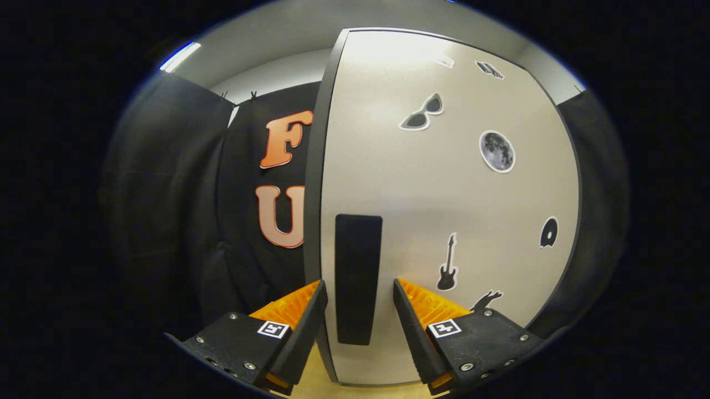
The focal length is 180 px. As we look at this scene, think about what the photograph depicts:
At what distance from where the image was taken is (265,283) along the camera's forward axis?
827mm

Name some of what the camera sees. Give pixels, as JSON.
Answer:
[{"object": "guitar", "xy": [447, 268]}, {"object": "black cloth wall", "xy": [177, 194]}, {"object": "shoe cabinet door", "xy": [444, 194]}, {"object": "moon", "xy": [497, 151]}, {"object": "black upright handle", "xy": [359, 244]}]

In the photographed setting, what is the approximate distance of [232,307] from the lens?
665mm

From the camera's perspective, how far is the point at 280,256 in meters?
0.855

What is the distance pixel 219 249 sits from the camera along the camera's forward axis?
2.814 feet

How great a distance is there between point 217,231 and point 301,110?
98.7 centimetres

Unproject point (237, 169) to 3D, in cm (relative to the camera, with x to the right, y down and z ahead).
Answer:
(-77.5, -27.1, 93.5)

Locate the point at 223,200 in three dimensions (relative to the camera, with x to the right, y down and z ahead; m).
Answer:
(-0.881, -0.044, 0.931)

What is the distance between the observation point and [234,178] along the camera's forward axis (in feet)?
3.080

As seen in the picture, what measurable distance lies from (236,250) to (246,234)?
0.483ft

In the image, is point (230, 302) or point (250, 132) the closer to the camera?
point (230, 302)

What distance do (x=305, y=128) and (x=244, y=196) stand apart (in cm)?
57.0

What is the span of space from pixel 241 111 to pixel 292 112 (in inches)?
23.18

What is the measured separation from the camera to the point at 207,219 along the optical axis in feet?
2.792

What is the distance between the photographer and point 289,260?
83.9cm

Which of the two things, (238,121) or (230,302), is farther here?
(238,121)

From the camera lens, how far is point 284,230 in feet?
2.746
